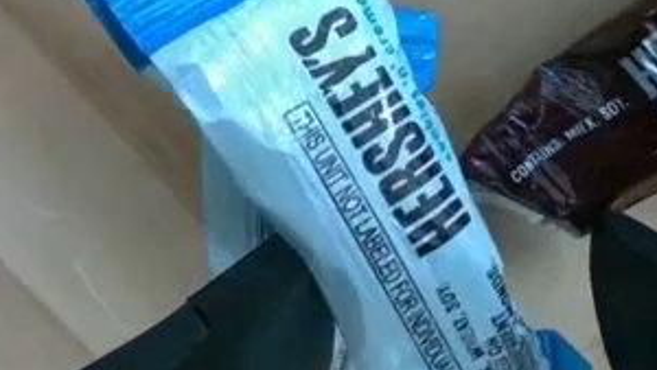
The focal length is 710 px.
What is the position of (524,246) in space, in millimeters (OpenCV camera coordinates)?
(32, 10, 115)

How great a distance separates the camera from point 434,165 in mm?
87

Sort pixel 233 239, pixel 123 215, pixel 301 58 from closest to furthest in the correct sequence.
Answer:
pixel 301 58
pixel 233 239
pixel 123 215

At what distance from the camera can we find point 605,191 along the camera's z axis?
9.2 centimetres

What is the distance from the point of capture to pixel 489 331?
9.4 cm

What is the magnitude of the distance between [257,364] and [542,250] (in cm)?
6.1

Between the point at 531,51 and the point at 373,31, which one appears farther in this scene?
the point at 531,51

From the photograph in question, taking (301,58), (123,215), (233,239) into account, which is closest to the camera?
(301,58)

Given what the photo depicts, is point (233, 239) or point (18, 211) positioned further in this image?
point (18, 211)

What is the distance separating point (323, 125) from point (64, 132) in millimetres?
54

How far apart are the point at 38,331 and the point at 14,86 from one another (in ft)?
0.15

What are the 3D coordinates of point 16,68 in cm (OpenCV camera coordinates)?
(-4.8, -1.8, 11.6)

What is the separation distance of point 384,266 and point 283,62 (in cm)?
2.8

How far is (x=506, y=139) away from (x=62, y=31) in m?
0.07

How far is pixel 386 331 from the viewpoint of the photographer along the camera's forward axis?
0.09 meters

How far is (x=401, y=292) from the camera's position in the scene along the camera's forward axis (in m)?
0.09

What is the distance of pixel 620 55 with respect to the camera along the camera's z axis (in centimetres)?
8.7

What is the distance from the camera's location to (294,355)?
0.08m

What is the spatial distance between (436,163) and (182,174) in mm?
48

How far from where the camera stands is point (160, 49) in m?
0.08

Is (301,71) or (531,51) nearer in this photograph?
(301,71)

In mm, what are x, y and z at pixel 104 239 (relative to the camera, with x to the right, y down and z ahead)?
(-37, 9, 125)

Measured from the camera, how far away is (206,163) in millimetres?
98
